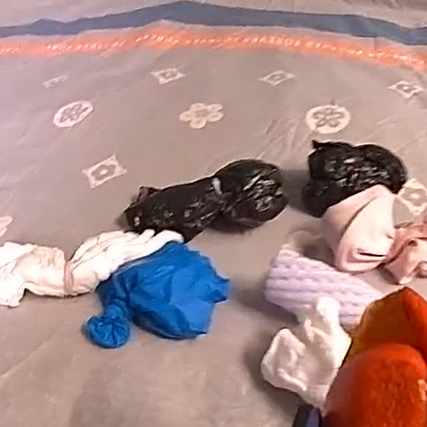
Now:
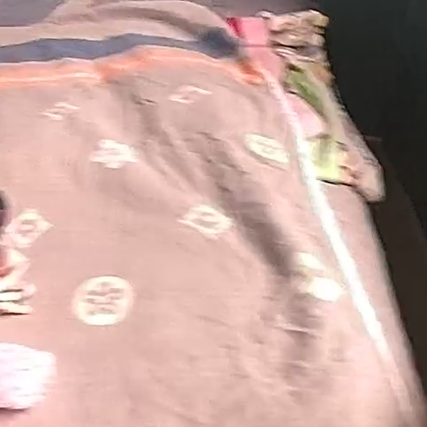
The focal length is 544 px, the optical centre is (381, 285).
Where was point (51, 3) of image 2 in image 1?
out of view
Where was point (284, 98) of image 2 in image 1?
out of view
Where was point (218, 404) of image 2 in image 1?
out of view
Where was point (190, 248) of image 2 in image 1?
out of view
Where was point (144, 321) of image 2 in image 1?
out of view
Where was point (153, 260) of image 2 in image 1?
out of view
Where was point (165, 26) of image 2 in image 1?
out of view
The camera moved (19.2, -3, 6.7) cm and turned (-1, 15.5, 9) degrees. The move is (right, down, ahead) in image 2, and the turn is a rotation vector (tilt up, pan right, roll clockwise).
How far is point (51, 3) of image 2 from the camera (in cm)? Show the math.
In image 1: out of view, so can't triangulate
Depth ≈ 105.1 cm
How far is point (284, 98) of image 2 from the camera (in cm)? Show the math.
In image 1: out of view, so can't triangulate
Depth ≈ 61.1 cm
